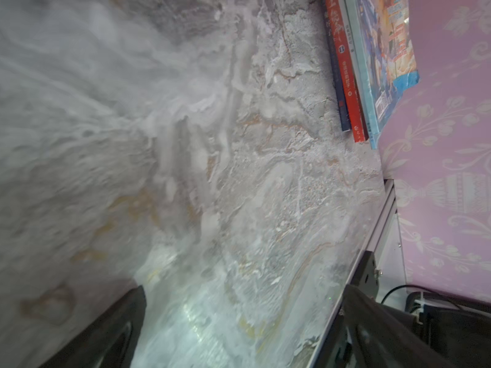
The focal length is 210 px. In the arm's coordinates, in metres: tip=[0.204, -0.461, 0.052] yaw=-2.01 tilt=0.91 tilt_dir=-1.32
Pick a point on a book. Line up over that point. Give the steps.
Book: at (334, 12)
Going straight down, the gripper lands at: (200, 275)
Error right in the picture ≈ 0.145 m
Error up in the picture ≈ 0.222 m
Picture right, in the arm's axes = (cos(yaw), sin(yaw)) = (cos(-2.01), sin(-2.01)) = (-0.425, -0.905)
Picture up, in the arm's axes = (-sin(yaw), cos(yaw)) = (0.905, -0.425)
Move = error right × picture right + error up × picture up = 0.145 × (-0.425, -0.905) + 0.222 × (0.905, -0.425) = (0.139, -0.226) m
New position = tip + move = (0.204, -0.461) + (0.139, -0.226) = (0.343, -0.687) m
Distance to move = √(0.139² + (-0.226)²) = 0.265 m
Lined up before moving (within 0.02 m)? 0.265 ≥ 0.02, so no
